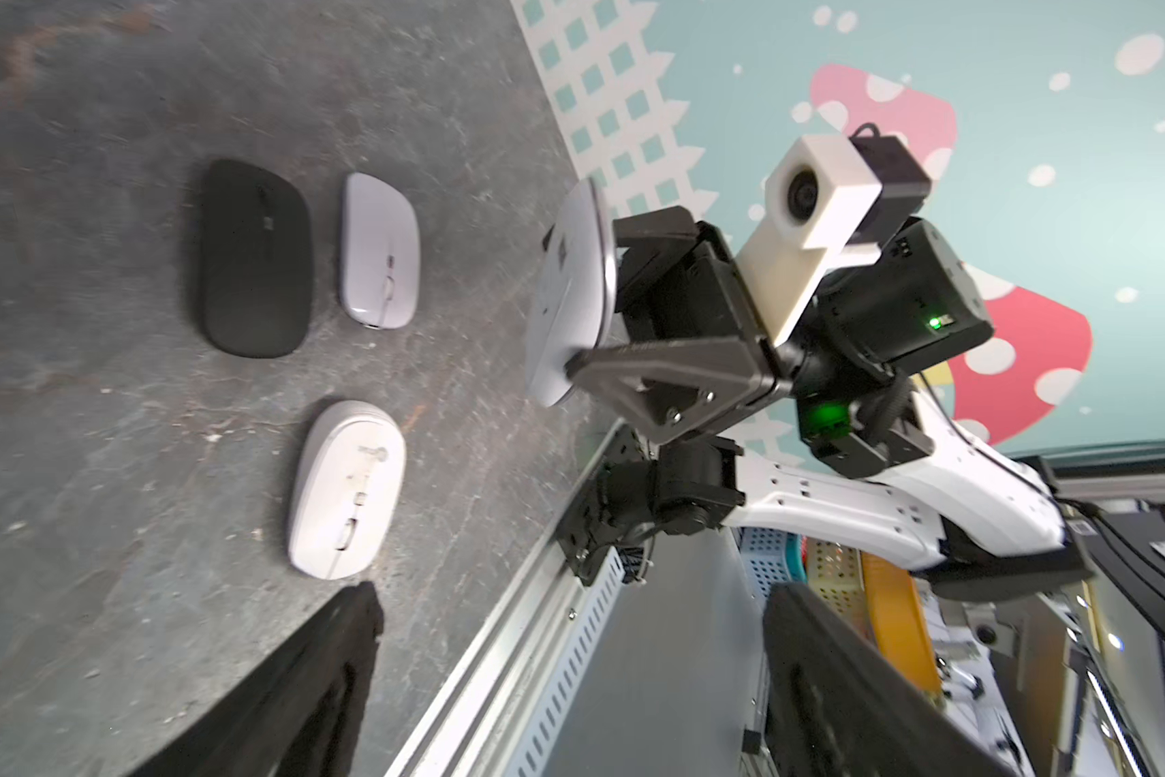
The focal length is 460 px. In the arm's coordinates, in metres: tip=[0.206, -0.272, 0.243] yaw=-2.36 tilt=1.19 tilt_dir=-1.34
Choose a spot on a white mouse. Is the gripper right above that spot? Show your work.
White mouse: at (351, 463)
Where the gripper would land: (189, 602)
Error right in the picture ~ 0.051 m
Error up in the picture ~ 0.069 m
Picture right, in the arm's axes = (cos(yaw), sin(yaw)) = (cos(-2.36), sin(-2.36)) = (-0.710, -0.704)
Picture up, in the arm's axes = (-sin(yaw), cos(yaw)) = (0.704, -0.710)
Move = error right * picture right + error up * picture up = 0.051 * (-0.710, -0.704) + 0.069 * (0.704, -0.710) = (0.012, -0.085) m
Goal = tip + move = (0.206, -0.272) + (0.012, -0.085) = (0.218, -0.357) m
Distance to move = sqrt(0.012**2 + (-0.085)**2) = 0.086 m
Lined up (within 0.02 m)? 0.086 >= 0.02, so no
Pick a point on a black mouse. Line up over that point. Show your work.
Black mouse: at (255, 236)
Where the gripper would land: (189, 602)
Error right in the picture ~ -0.029 m, after correcting for the viewing angle (in raw pixels, the point is right of the landing spot)
Error up in the picture ~ 0.175 m
Picture right, in the arm's axes = (cos(yaw), sin(yaw)) = (cos(-2.36), sin(-2.36)) = (-0.710, -0.704)
Picture up, in the arm's axes = (-sin(yaw), cos(yaw)) = (0.704, -0.710)
Move = error right * picture right + error up * picture up = -0.029 * (-0.710, -0.704) + 0.175 * (0.704, -0.710) = (0.144, -0.104) m
Goal = tip + move = (0.206, -0.272) + (0.144, -0.104) = (0.350, -0.376) m
Distance to move = sqrt(0.144**2 + (-0.104)**2) = 0.178 m
Lined up already (within 0.02 m)? 0.178 >= 0.02, so no
